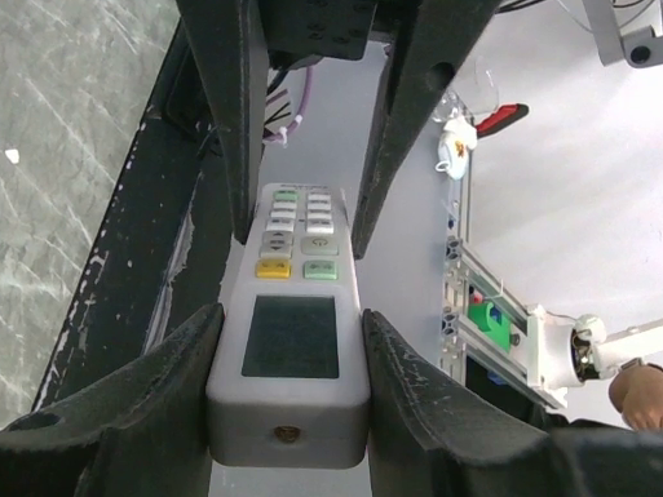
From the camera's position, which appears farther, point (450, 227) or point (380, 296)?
point (450, 227)

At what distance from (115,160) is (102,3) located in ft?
0.43

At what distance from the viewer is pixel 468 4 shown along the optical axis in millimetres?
143

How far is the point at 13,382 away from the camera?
33.8 cm

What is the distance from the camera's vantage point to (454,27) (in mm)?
150

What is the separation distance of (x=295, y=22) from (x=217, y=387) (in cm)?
14.0

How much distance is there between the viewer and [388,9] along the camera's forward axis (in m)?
0.19

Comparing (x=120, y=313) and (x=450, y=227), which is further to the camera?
(x=450, y=227)

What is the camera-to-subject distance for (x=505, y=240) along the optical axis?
5.720 ft

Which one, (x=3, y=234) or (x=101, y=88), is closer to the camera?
(x=3, y=234)

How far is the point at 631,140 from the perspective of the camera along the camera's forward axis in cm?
129.2

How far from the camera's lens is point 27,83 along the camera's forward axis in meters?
0.38

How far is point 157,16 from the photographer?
484 millimetres

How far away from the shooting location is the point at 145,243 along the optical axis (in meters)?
0.43

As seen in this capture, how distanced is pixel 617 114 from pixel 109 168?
1.14 m

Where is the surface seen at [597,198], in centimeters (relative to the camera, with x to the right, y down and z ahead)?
(71.8, -13.6, 152.1)

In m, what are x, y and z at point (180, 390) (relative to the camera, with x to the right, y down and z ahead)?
(-0.025, 0.024, 0.092)

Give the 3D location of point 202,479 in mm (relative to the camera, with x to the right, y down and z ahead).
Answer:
(-25, 45, 107)

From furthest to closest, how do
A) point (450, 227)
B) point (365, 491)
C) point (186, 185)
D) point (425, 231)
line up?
point (450, 227), point (425, 231), point (365, 491), point (186, 185)

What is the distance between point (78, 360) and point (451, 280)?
1.902ft

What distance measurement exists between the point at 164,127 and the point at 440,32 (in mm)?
359

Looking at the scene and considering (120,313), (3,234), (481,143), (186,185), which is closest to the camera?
(3,234)

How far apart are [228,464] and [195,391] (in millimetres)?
22
